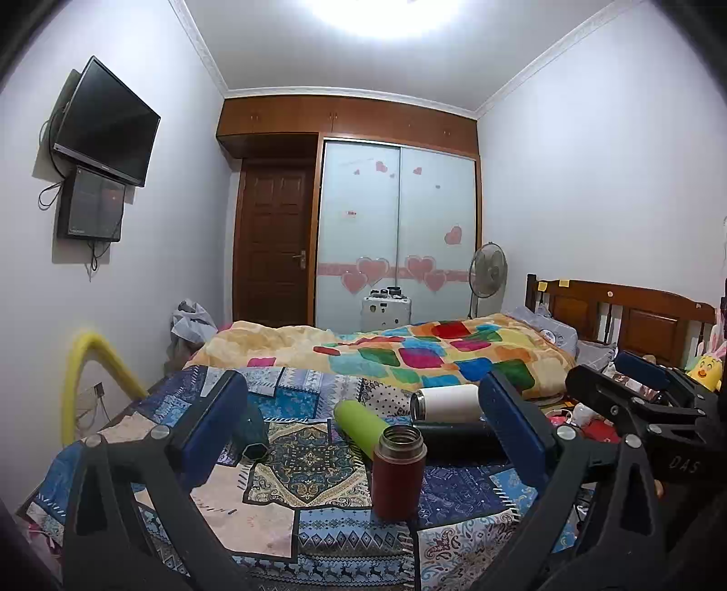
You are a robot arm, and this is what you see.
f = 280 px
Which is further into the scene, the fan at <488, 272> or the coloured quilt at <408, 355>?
the fan

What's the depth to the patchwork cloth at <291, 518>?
around 9.7 inches

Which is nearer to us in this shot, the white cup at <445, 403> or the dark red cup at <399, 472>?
the dark red cup

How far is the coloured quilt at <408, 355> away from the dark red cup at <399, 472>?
around 30.5 inches

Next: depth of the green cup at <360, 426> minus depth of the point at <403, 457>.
around 6.7 inches

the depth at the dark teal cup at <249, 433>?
around 14.5 inches

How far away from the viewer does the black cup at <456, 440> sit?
around 14.9 inches

